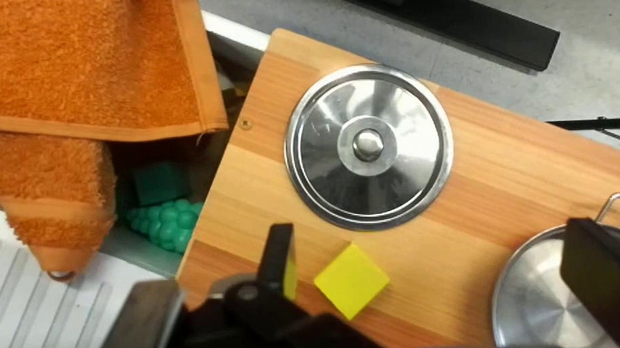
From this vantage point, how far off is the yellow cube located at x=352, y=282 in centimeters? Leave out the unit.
28.7

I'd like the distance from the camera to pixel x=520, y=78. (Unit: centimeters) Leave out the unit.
87.2

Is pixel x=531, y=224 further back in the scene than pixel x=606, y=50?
no

